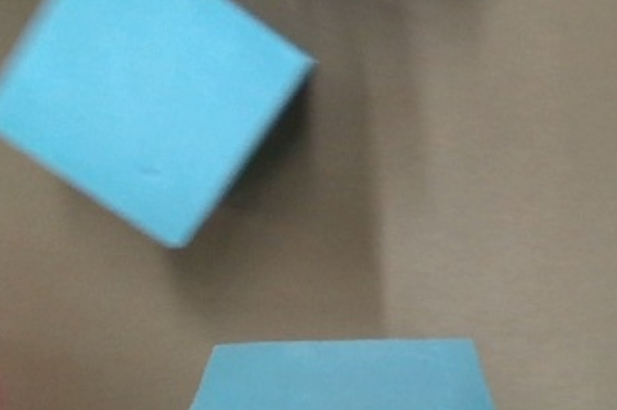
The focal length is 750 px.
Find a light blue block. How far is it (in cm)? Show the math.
Position in the image: (142, 85)
Edge pixels: (37, 15), (247, 155)
Size in the image = √((247 - 37)² + (155 - 15)²) = 252 px
Physical size ≈ 6.1 cm
Distance from the camera = focal length · physical size / size in the image = 750 · 6.1 / 252 = 18.2 cm
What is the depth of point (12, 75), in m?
0.18
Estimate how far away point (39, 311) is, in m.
0.26
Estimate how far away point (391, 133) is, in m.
0.25
